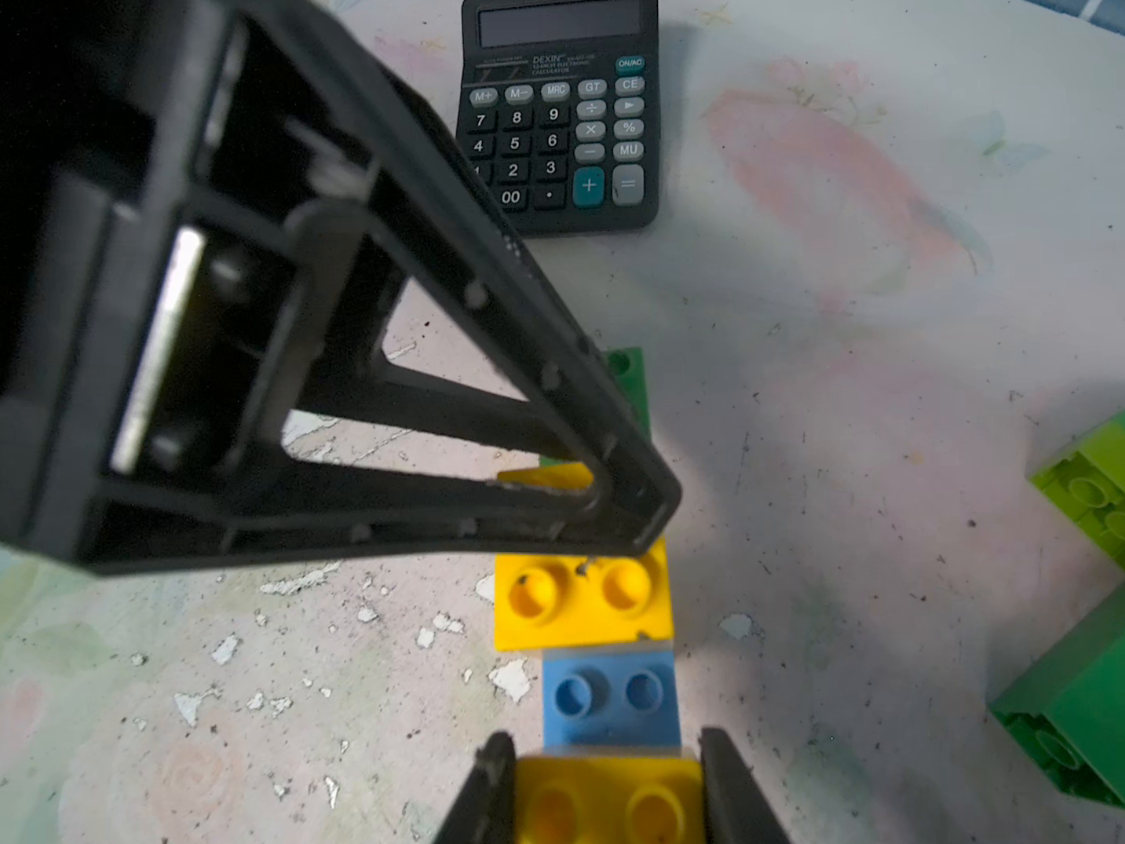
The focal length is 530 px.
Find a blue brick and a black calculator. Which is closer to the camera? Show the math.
Blue brick: at (606, 697), depth ≈ 10.4 cm
Black calculator: at (559, 108), depth ≈ 31.2 cm
Compare the depths: 10.4 < 31.2
Answer: blue brick
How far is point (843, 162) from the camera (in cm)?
30.8
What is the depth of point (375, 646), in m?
0.23
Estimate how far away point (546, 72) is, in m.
0.32
